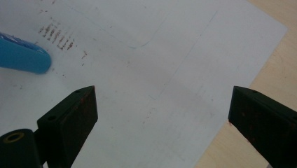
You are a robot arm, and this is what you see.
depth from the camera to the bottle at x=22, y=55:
20.8 cm
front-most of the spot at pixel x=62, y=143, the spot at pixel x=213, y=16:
the spot at pixel x=62, y=143
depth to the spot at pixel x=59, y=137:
6.1 cm
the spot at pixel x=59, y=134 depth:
6.0 cm
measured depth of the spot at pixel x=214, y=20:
27.0 cm
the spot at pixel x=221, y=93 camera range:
26.0 cm
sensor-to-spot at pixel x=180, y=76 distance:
26.3 cm
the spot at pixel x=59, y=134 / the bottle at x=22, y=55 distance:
21.0 cm
